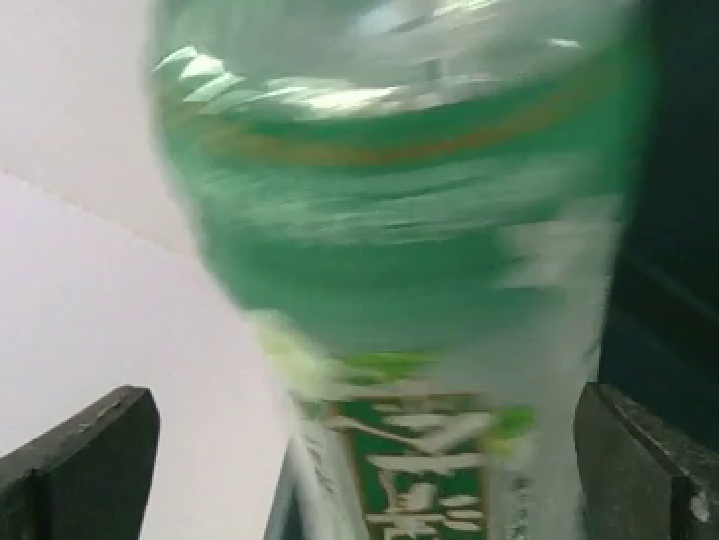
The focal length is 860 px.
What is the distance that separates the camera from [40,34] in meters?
0.56

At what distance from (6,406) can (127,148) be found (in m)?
0.25

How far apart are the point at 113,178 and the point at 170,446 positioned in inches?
10.17

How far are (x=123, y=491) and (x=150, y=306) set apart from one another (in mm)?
710

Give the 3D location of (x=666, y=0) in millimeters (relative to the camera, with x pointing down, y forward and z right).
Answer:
(-90, 282, 103)

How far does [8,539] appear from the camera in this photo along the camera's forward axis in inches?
3.79

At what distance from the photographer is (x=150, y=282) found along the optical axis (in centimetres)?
83.1

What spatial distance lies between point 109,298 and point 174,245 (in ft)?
0.26

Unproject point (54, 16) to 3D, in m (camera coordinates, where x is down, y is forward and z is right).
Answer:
(-0.156, 0.540, -0.188)

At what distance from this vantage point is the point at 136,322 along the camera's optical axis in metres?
0.82

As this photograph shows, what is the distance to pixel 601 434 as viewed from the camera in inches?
5.19

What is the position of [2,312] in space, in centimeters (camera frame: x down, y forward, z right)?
(3.7, 74.7, -30.6)

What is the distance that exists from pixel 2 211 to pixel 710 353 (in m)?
0.60

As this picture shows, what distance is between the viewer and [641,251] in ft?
1.30

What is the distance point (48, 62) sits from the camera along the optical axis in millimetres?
590

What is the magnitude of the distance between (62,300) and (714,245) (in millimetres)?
586

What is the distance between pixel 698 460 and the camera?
10.4 cm

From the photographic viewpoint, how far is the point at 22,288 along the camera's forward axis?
761mm
